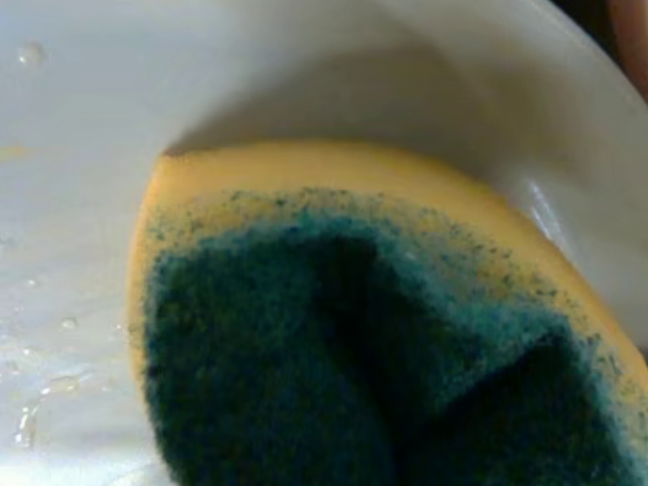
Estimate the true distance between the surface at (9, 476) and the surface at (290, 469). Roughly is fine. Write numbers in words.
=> two inches
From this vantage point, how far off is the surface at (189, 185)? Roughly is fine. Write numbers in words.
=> three inches
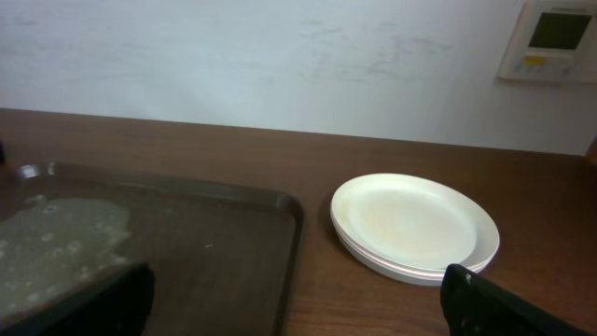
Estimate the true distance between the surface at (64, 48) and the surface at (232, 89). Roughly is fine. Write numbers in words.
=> thirteen inches
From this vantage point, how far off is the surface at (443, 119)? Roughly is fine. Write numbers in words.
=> twenty-four inches
